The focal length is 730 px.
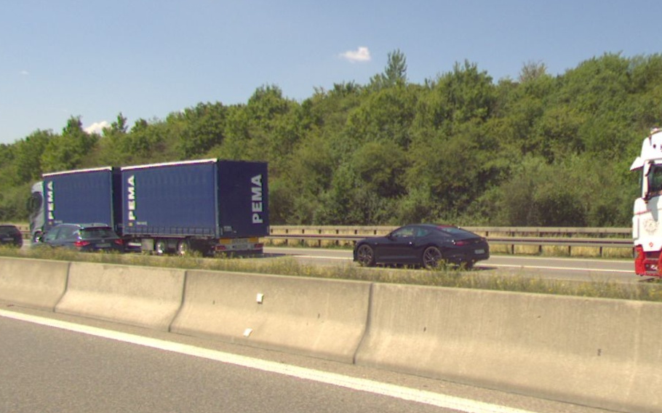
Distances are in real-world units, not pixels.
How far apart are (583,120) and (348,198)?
654 inches

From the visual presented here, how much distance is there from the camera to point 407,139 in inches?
2122

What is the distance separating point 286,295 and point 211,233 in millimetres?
22024

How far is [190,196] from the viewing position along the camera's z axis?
31199mm

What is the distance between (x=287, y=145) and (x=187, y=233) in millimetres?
34080

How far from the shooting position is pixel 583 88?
48607mm

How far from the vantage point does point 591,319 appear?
18.5ft

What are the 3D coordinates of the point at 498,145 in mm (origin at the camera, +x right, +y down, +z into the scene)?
(11030, -3953, 46799)

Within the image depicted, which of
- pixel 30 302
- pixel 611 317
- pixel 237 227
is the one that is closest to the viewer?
pixel 611 317

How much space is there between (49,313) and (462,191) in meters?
35.7

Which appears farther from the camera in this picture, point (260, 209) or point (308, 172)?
point (308, 172)

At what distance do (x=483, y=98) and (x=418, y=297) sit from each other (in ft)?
147

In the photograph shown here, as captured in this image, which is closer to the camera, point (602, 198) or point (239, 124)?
point (602, 198)

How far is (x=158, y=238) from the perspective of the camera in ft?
108

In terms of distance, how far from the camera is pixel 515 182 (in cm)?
4151

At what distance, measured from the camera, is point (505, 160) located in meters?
45.0

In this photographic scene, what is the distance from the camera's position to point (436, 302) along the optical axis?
683 centimetres

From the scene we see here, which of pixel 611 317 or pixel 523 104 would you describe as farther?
pixel 523 104

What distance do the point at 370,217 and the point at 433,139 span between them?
6.88 meters

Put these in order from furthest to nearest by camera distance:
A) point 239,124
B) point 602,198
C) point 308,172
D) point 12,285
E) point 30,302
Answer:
1. point 239,124
2. point 308,172
3. point 602,198
4. point 12,285
5. point 30,302

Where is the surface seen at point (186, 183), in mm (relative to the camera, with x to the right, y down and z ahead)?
(-5981, -935, 31393)

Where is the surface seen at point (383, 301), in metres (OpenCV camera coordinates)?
(0.54, 0.93, 7.31)

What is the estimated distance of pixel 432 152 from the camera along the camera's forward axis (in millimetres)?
46877
